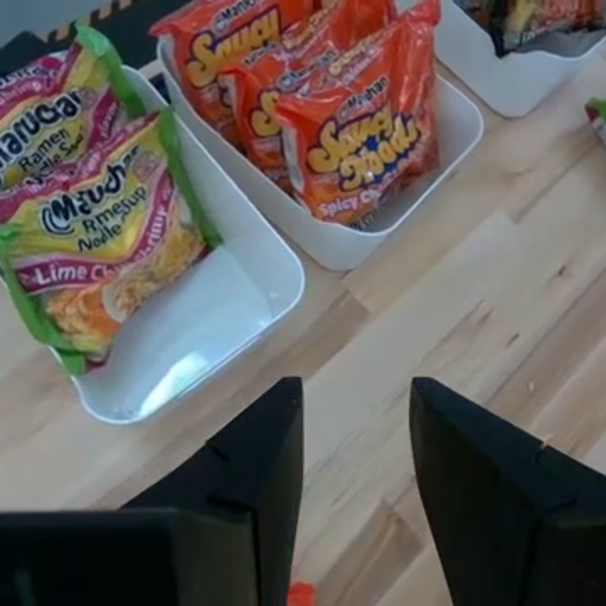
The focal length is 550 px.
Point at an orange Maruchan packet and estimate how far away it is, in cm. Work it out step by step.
Position in the image: (359, 115)
Edges: (339, 59), (418, 174)
Apparent span = √((418 − 339)² + (174 − 59)²) = 140 px
Actual span ≈ 8.9 cm
Depth = focal length × actual span ÷ apparent span = 550 × 8.9 ÷ 140 = 35.0 cm
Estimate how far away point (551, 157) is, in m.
0.48
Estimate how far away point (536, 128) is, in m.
0.49
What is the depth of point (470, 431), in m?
0.08
